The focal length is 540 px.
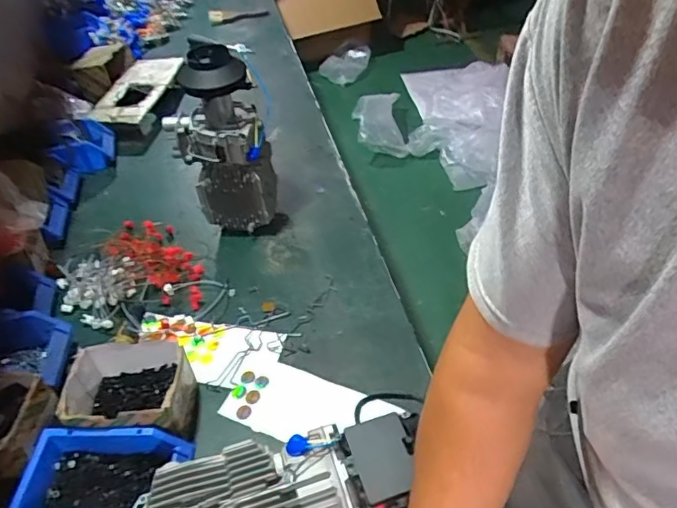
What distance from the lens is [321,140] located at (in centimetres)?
124.6

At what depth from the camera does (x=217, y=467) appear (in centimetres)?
51.7

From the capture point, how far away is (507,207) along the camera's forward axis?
301mm

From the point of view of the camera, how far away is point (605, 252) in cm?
23.4

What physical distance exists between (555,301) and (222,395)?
0.595 meters

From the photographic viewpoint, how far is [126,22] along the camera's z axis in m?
1.827

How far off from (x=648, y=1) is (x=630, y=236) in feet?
0.293

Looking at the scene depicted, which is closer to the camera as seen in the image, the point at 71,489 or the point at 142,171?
the point at 71,489

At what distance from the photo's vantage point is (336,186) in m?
1.149

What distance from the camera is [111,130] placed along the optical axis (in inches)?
51.93

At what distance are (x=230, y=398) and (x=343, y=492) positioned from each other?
32.6cm

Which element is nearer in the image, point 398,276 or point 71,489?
point 71,489

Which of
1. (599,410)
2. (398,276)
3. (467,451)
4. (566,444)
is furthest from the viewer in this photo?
(398,276)

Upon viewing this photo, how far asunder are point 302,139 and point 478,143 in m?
1.145

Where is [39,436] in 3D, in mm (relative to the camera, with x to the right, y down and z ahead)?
(-382, 234, 685)

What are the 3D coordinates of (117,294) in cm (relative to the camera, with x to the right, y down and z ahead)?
(-37.6, 6.9, 91.1)

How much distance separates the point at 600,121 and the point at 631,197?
33mm

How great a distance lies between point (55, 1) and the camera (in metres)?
1.752

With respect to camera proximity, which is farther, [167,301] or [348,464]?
[167,301]

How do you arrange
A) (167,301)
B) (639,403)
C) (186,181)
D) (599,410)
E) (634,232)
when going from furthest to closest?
(186,181) → (167,301) → (599,410) → (639,403) → (634,232)

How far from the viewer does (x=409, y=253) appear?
1.941m

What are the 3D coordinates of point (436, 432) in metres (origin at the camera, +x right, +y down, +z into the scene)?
(0.073, 0.134, 0.403)

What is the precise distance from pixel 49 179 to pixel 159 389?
1.940 ft
